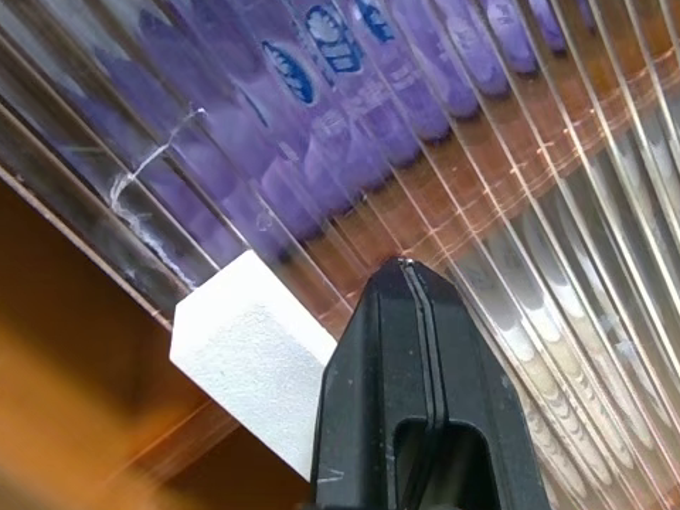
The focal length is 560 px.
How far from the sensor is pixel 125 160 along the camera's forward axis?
0.334ft

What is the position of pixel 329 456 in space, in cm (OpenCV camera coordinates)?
(-0.1, 2.3, 6.5)

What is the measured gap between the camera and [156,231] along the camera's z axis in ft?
0.349

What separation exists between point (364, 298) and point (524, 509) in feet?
0.120

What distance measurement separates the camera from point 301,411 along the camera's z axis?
96 millimetres

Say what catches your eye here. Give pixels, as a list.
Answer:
- purple box [337, 48]

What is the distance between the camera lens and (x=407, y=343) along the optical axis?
7.7 centimetres

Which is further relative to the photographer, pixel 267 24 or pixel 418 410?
pixel 267 24

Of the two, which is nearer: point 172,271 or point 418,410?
point 418,410

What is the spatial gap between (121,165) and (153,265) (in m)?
0.020

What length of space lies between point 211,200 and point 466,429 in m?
0.065

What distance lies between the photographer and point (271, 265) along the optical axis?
11.6 centimetres

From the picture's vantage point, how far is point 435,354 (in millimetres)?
76

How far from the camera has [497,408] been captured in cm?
7.0

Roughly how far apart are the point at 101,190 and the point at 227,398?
1.73 inches

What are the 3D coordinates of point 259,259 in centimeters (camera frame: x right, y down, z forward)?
(-1.5, 0.1, 10.6)

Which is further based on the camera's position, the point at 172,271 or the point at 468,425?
the point at 172,271

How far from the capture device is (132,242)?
10.5cm
